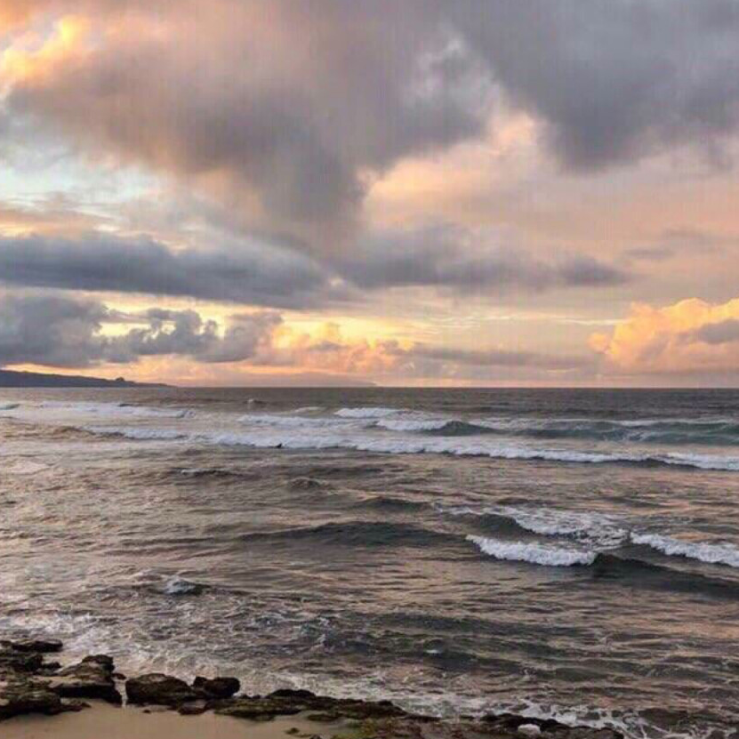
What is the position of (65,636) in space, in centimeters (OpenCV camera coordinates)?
(-508, 446, 1332)

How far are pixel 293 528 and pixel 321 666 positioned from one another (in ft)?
34.6

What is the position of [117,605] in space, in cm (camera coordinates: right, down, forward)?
(-478, 448, 1514)

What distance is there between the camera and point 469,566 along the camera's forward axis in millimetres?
18704

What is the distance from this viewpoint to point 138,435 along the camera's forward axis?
2287 inches

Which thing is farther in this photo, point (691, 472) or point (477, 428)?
point (477, 428)

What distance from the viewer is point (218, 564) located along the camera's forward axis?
735 inches

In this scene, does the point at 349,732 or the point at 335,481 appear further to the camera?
the point at 335,481

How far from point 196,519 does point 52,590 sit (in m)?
7.99

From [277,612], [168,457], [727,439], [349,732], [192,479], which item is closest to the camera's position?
[349,732]

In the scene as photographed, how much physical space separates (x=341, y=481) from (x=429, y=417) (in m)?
42.4

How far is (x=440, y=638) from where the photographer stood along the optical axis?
536 inches

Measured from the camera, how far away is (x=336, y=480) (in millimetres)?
33715

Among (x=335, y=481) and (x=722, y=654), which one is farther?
(x=335, y=481)

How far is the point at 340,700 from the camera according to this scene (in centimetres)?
1067

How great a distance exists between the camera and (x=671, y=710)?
10.9 metres

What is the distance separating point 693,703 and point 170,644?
7937mm

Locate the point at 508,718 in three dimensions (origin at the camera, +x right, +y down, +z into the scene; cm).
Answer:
(175, 441, 1019)

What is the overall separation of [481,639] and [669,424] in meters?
54.5

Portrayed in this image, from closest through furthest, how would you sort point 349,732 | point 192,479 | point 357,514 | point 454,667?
point 349,732 < point 454,667 < point 357,514 < point 192,479

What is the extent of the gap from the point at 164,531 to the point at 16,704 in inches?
498

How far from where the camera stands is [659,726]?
1038 centimetres

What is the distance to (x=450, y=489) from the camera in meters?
31.3
